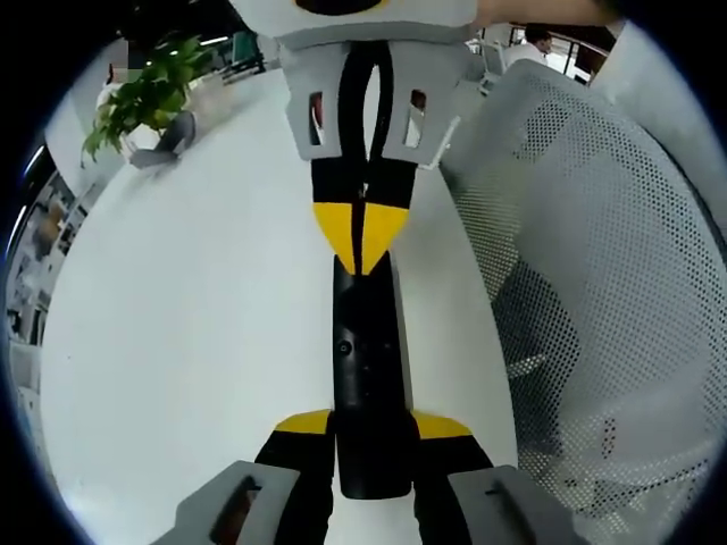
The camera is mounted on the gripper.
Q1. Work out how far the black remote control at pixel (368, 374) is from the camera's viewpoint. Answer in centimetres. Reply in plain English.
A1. Depth: 11.6 cm.

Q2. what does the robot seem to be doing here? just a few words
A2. gripping a long black object

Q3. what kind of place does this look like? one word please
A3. office

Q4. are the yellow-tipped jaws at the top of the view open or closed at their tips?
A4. their tips are closed together.

